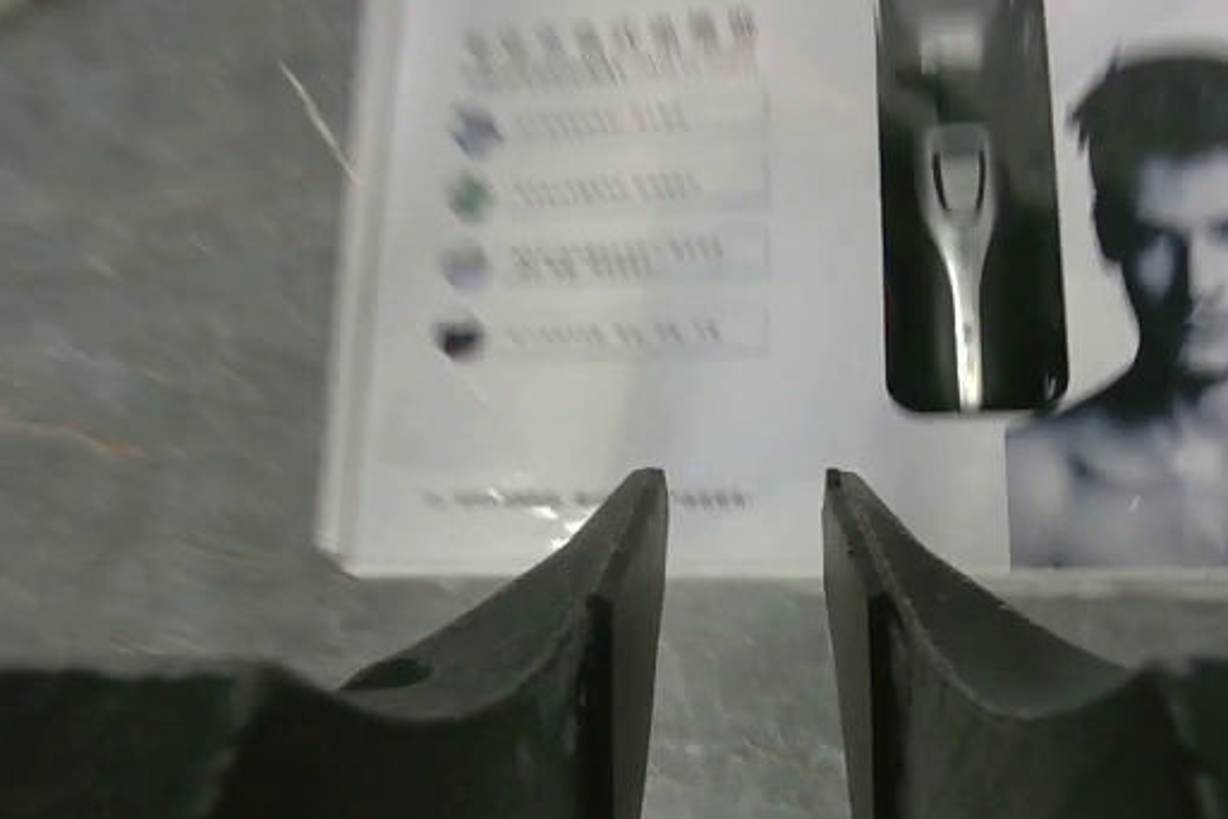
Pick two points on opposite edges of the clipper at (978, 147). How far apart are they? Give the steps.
Actual span ~ 3.9 cm
Edge pixels: (901, 151), (1052, 145)
Span in pixels = sqrt((1052 - 901)**2 + (151 - 145)**2) = 151 px
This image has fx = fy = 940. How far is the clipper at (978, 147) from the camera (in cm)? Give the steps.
Distance from the camera = focal length * actual span / span in pixels = 940 * 3.9 / 151 = 24.3 cm
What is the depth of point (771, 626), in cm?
28.7
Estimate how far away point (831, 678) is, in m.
0.281
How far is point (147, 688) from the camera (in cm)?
3.4
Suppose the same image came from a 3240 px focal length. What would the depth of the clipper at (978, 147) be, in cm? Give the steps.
Distance from the camera = focal length * actual span / span in pixels = 3240 * 3.9 / 151 = 83.7 cm
